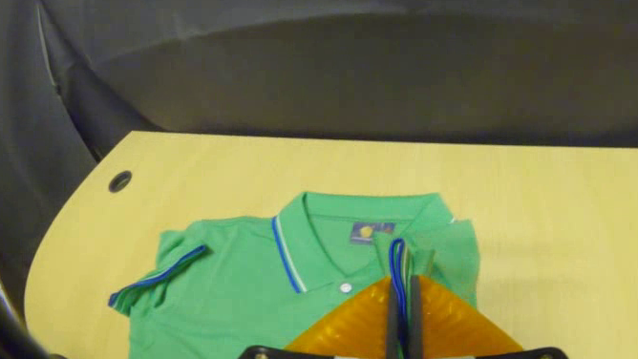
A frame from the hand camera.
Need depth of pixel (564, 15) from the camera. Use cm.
About 17.9 centimetres.

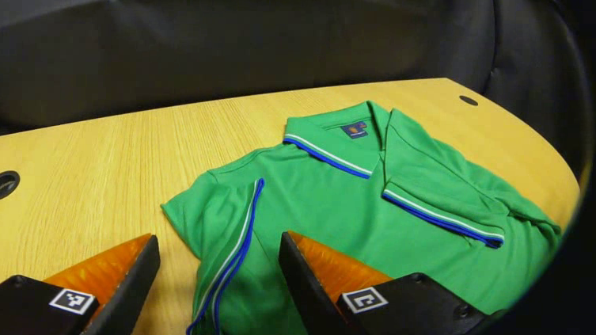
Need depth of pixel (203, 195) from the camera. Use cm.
About 19.2 centimetres.

